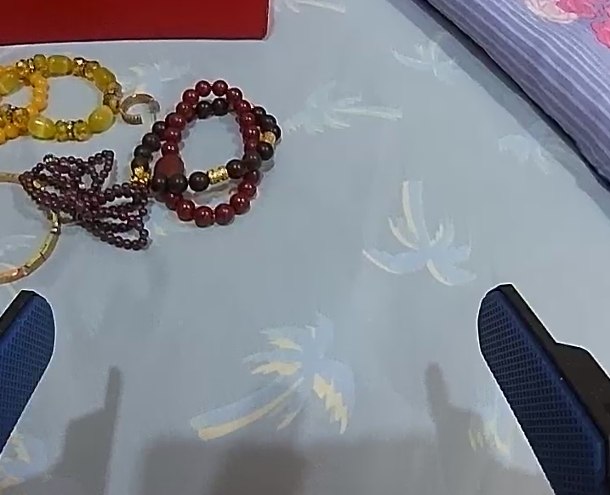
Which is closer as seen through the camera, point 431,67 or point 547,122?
point 547,122

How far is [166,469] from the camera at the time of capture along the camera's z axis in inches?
5.96

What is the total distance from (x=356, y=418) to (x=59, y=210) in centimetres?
13.8

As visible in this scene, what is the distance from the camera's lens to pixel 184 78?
25.6 cm

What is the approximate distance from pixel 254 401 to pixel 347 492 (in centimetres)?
4.2

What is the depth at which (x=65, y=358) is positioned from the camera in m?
0.168

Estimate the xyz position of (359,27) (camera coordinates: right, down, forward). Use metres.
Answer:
(0.034, -0.130, 0.294)

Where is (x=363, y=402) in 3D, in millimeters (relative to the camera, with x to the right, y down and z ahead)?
(20, 52, 169)

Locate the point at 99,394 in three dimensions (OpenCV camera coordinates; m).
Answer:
(-0.066, 0.051, 0.163)

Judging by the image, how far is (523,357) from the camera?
0.097 metres

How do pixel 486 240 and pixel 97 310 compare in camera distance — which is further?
pixel 486 240

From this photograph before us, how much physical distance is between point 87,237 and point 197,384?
3.01 inches

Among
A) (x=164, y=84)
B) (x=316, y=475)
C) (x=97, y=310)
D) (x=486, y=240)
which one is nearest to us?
(x=316, y=475)

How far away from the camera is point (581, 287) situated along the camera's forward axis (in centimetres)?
19.8

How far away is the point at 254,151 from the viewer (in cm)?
21.3

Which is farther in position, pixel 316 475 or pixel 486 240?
pixel 486 240

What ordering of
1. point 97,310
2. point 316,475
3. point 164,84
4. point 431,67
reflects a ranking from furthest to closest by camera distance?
point 431,67 → point 164,84 → point 97,310 → point 316,475

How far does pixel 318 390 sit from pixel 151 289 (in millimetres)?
70

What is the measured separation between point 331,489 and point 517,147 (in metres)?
0.179

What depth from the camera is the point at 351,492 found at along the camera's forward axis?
0.152m

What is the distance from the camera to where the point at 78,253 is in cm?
19.3

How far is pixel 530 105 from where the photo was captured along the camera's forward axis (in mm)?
262

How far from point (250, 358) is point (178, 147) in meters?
0.099
